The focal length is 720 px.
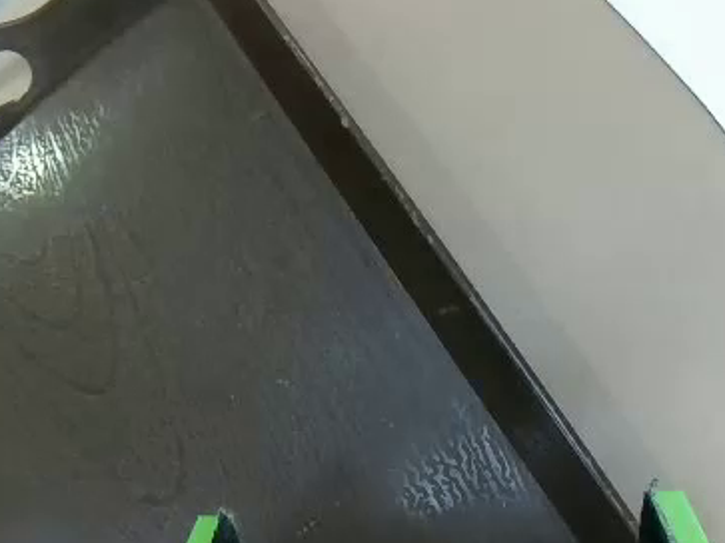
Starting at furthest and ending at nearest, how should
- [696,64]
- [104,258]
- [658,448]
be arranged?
[104,258]
[696,64]
[658,448]

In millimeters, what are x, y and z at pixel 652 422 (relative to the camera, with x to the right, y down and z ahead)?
(98, 51, 229)

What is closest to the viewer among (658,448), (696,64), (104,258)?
(658,448)

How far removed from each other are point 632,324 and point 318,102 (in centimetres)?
13.4

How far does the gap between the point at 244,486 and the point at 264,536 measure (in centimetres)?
1.9

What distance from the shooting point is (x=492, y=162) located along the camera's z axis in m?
0.257

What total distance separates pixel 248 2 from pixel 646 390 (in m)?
0.204

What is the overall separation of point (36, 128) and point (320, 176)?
141 millimetres

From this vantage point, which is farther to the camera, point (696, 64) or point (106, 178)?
point (106, 178)

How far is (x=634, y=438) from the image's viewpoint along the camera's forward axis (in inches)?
9.01

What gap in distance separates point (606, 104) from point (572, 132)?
0.057ft

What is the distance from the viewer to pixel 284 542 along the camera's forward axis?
0.244 m

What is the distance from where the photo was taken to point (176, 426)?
261 millimetres

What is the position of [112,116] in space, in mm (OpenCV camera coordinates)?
(-107, -66, 292)

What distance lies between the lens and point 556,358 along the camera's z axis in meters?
0.240

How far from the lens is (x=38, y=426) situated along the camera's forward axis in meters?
0.275

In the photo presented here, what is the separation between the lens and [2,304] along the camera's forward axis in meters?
0.289

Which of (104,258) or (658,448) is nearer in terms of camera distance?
(658,448)

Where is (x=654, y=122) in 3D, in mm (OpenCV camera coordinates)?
(106, -55, 247)

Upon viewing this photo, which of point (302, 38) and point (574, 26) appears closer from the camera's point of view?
point (574, 26)

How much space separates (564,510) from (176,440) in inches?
5.59

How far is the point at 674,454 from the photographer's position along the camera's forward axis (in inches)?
8.85

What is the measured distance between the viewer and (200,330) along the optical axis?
26.5 cm
